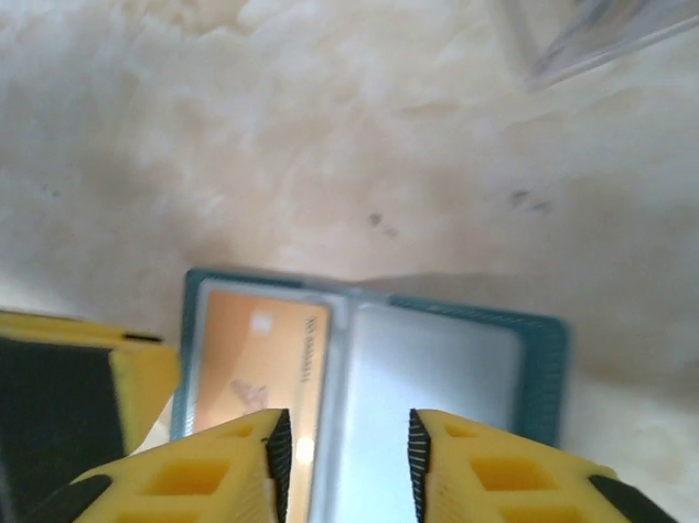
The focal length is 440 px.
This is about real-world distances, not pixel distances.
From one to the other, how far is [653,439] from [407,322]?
0.087m

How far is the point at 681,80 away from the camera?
13.7 cm

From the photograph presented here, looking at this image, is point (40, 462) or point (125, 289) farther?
point (125, 289)

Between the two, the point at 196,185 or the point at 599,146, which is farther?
the point at 196,185

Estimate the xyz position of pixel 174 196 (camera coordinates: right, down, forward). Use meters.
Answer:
(-0.082, -0.030, 0.202)

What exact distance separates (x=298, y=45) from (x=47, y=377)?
15.2cm

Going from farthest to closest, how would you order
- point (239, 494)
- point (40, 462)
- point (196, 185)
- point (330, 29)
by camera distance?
1. point (196, 185)
2. point (330, 29)
3. point (40, 462)
4. point (239, 494)

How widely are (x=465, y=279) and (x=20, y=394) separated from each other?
0.463ft

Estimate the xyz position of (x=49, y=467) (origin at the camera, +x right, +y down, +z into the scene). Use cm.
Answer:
(-8.5, 5.9, 12.1)

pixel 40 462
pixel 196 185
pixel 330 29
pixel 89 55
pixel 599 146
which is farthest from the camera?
pixel 89 55

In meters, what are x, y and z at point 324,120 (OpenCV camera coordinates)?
(-0.010, -0.058, 0.178)

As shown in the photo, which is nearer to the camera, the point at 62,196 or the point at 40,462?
the point at 40,462

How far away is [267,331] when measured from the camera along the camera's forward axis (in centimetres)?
17.1

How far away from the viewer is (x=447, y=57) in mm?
162

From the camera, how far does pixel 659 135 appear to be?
0.456ft

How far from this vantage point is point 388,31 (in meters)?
0.170

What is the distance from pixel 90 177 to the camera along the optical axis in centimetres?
22.1

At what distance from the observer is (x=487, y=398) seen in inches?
6.02

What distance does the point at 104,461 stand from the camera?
13.1 centimetres

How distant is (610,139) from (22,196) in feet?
0.930

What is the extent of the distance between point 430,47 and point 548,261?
0.297ft

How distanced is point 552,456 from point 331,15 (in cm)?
17.6

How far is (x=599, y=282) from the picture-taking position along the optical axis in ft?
0.471
